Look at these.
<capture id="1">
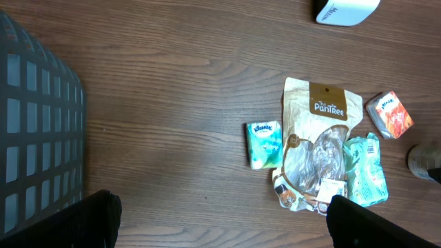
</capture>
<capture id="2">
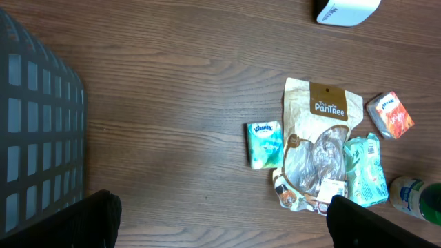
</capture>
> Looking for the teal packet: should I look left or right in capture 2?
Right.
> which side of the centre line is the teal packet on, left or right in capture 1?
Right.
